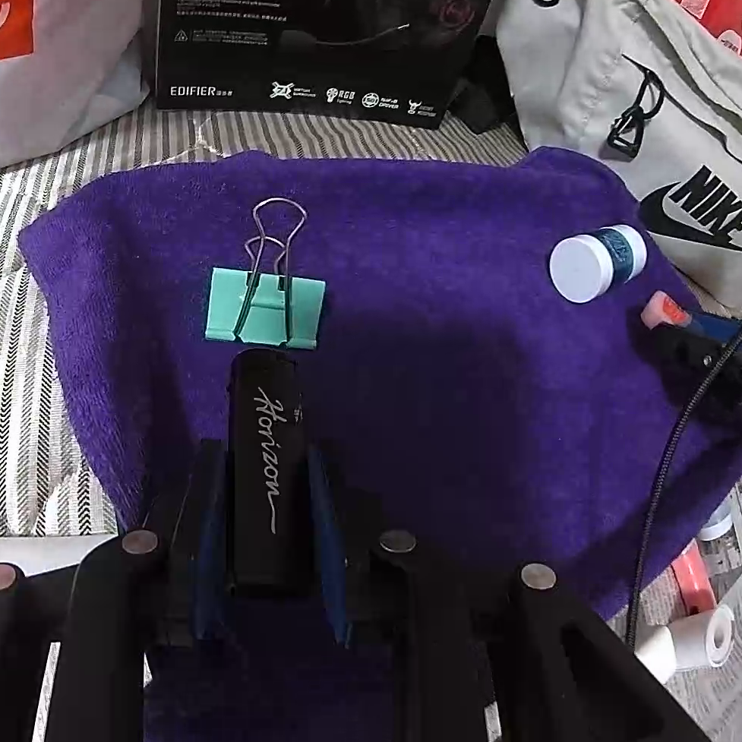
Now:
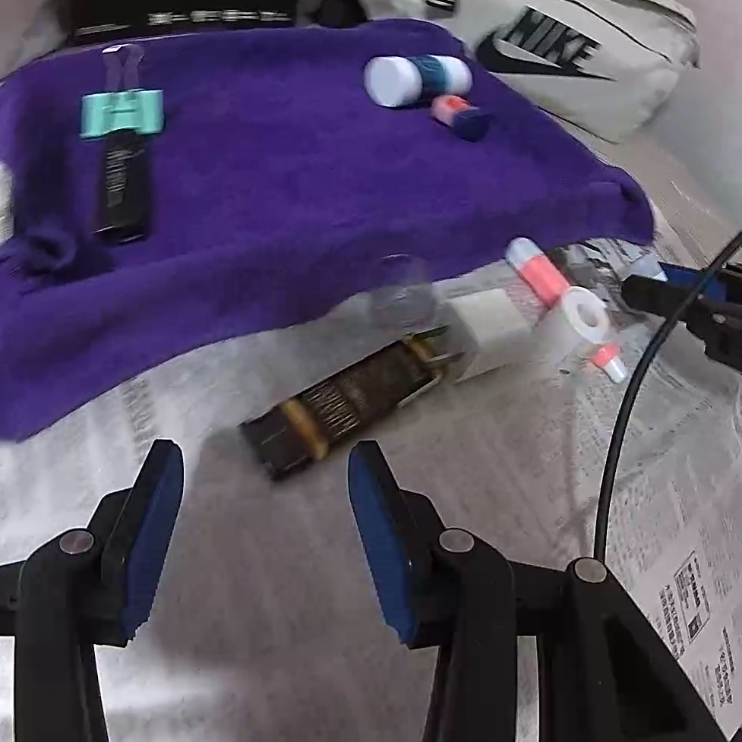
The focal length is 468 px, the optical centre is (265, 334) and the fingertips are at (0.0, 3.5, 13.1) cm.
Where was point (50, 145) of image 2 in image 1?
[146, 338]
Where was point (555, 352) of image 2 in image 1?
[682, 664]
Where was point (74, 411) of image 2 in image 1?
out of view
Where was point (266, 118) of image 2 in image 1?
[439, 321]
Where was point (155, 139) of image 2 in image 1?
[307, 359]
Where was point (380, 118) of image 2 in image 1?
[563, 320]
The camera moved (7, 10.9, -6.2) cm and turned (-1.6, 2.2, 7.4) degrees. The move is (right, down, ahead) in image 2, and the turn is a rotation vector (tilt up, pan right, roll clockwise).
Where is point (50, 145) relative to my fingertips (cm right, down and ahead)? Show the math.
Same point in image 1: (146, 338)
Lens distortion: too large to triangulate
Depth ≈ 21.2 cm
Right of the camera ≈ -11.3 cm
Down from the camera ≈ -9.9 cm
From the fingertips = (right, down, depth) - fingertips = (-11.3, -9.9, 21.2) - (0.0, 3.5, 13.1) = (-11.3, -13.4, 8.1) cm
Between the fingers? no
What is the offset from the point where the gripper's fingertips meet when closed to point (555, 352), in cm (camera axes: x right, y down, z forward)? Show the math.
Same point in image 1: (682, 664)
Lens distortion: too large to triangulate
Depth ≈ 17.1 cm
Right of the camera ≈ 12.3 cm
Down from the camera ≈ 0.8 cm
From the fingertips = (right, down, depth) - fingertips = (12.3, 0.8, 17.1) - (0.0, 3.5, 13.1) = (12.3, -2.7, 4.0) cm
Between the fingers? no
